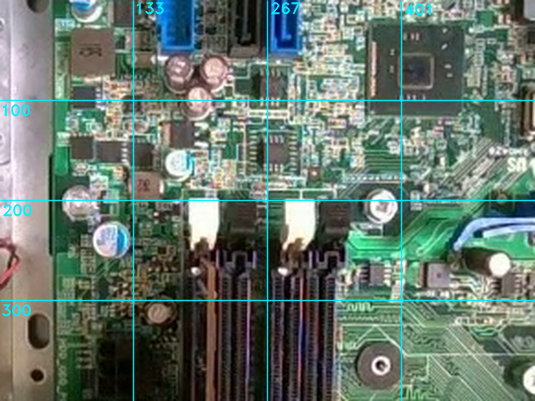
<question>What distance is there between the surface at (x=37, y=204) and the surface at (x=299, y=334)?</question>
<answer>72 millimetres</answer>
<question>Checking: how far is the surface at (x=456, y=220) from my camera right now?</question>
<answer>186 millimetres</answer>
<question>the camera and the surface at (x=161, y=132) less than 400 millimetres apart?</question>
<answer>Yes</answer>
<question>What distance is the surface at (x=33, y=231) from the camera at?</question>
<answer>176 millimetres</answer>
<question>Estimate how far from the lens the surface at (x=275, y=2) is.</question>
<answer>176 millimetres</answer>
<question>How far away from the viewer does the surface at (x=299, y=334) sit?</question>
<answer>172 millimetres</answer>
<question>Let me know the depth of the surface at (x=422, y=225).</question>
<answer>185 millimetres</answer>
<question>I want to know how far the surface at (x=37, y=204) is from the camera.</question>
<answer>177 millimetres</answer>
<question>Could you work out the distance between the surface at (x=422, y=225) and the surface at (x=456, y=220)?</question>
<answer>9 millimetres</answer>
